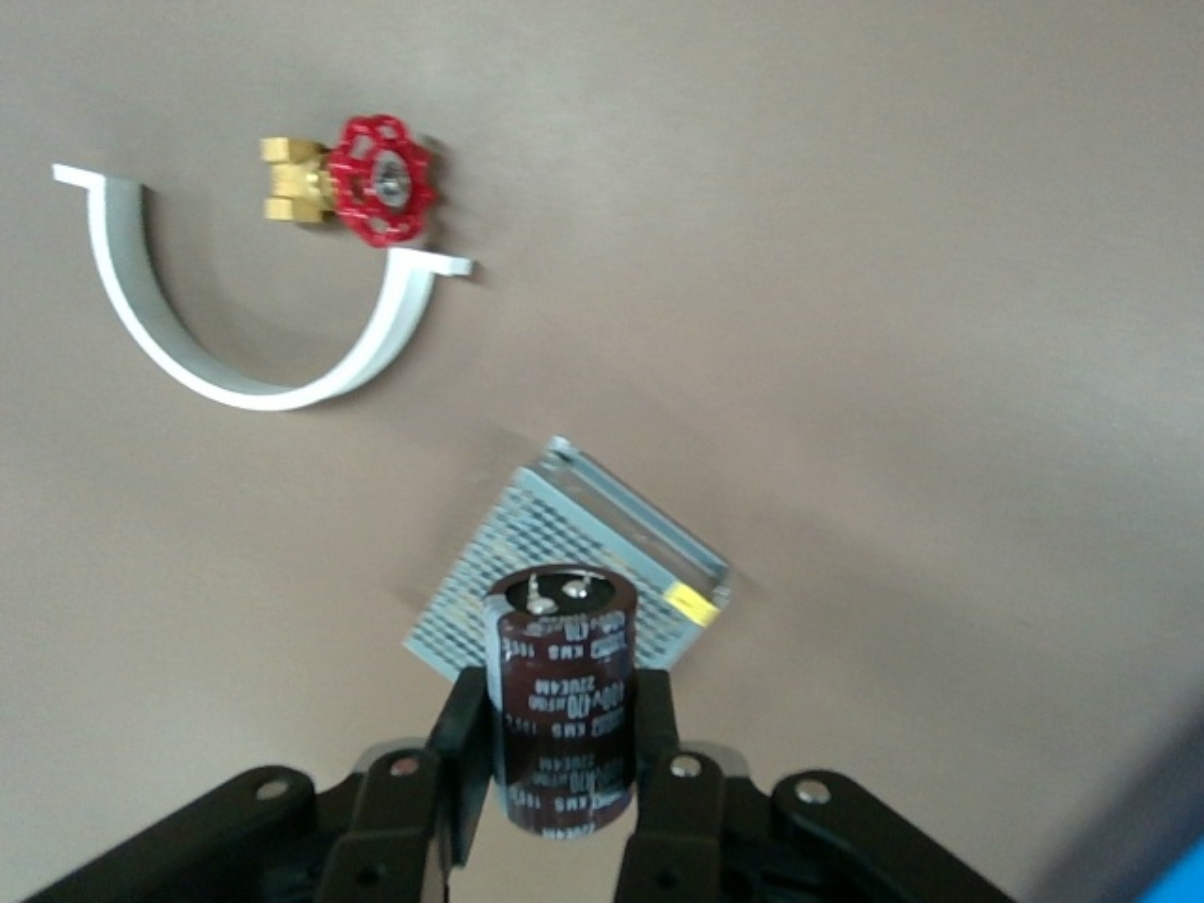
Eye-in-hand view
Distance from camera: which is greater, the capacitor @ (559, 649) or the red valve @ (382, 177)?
red valve

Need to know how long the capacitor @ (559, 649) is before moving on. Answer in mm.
52

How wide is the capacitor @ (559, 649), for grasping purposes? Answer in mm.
27

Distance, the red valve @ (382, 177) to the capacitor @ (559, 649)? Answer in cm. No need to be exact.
23

